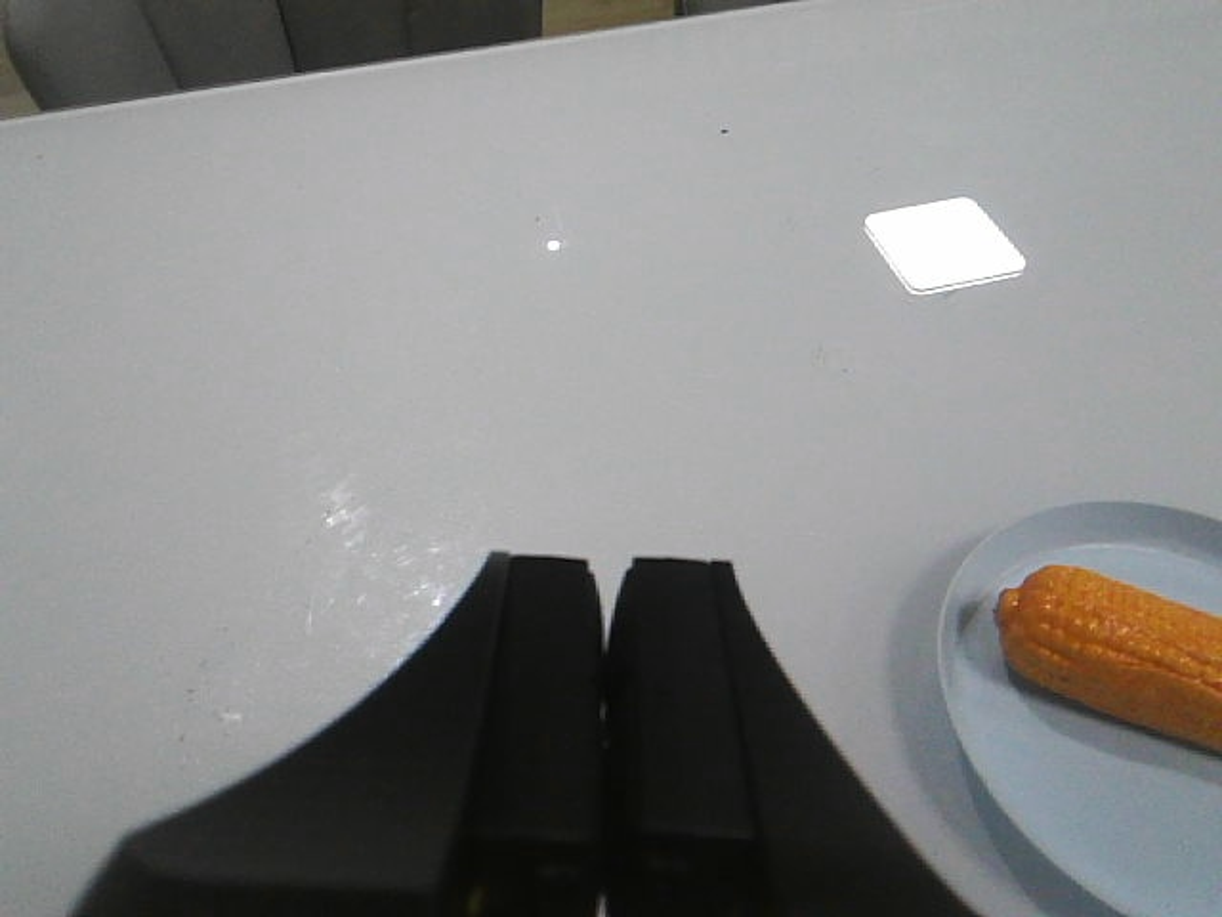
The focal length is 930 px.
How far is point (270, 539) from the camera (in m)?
0.447
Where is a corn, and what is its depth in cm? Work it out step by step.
Position in the image: (1110, 644)
Endpoints: (1097, 710), (1141, 588)
Apparent span = √((1141 − 1097)² + (710 − 588)²) = 130 px
Real span ≈ 4.9 cm
Depth = focal length × real span ÷ apparent span = 930 × 4.9 ÷ 130 = 35.1 cm
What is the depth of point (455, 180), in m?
0.655
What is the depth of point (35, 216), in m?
0.645
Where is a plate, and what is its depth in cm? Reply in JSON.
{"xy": [1117, 803], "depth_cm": 34.4}
